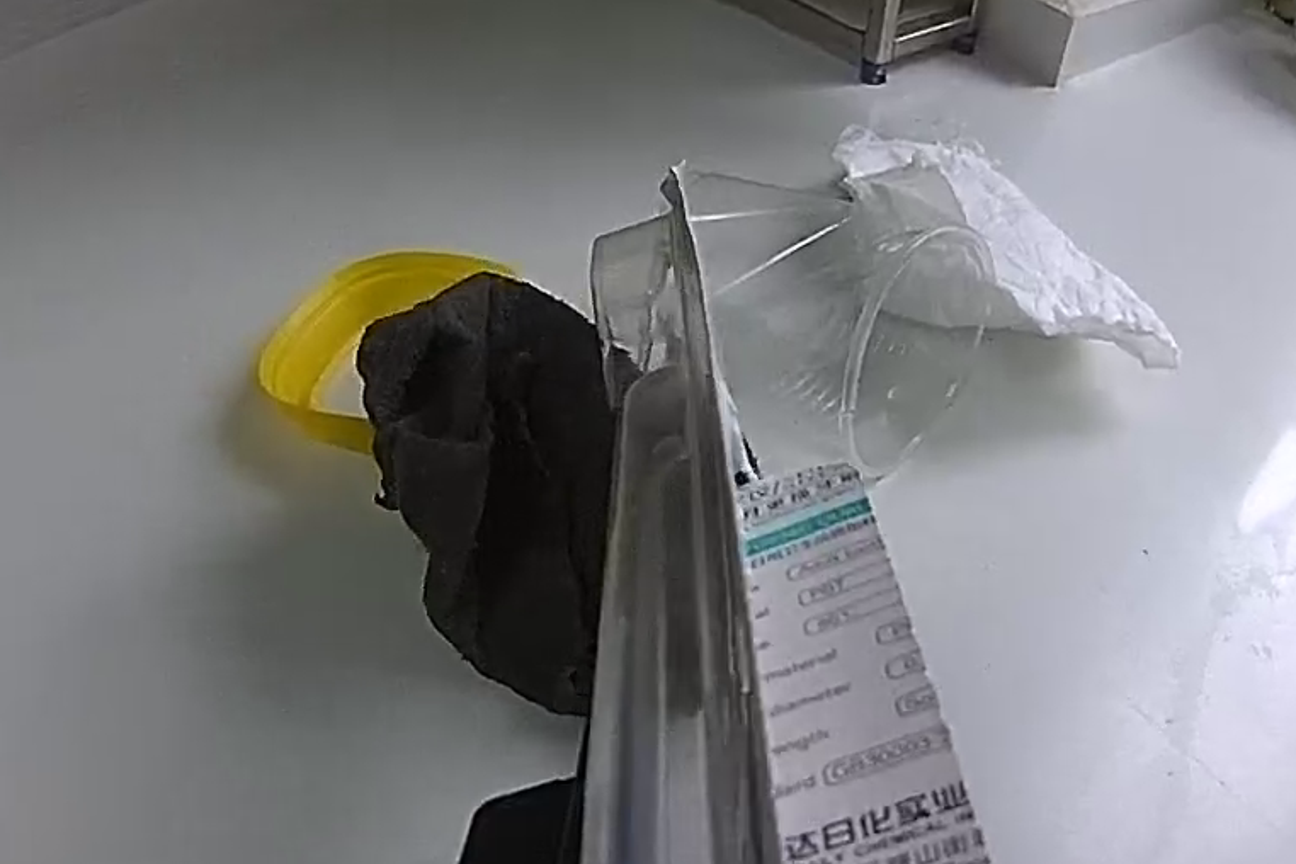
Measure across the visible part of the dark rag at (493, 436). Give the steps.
Real size ≈ 9.3 cm
Opposite edges: (468, 280), (537, 701)
Size in pixels = sqrt((537 - 468)^2 + (701 - 280)^2) = 427 px
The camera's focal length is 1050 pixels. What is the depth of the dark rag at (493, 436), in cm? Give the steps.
Distance = focal length * real size / size in pixels = 1050 * 9.3 / 427 = 22.9 cm
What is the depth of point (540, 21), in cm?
47.8
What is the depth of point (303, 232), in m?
0.35
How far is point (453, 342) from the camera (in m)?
0.21
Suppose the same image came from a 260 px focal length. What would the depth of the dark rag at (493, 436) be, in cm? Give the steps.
Distance = focal length * real size / size in pixels = 260 * 9.3 / 427 = 5.7 cm
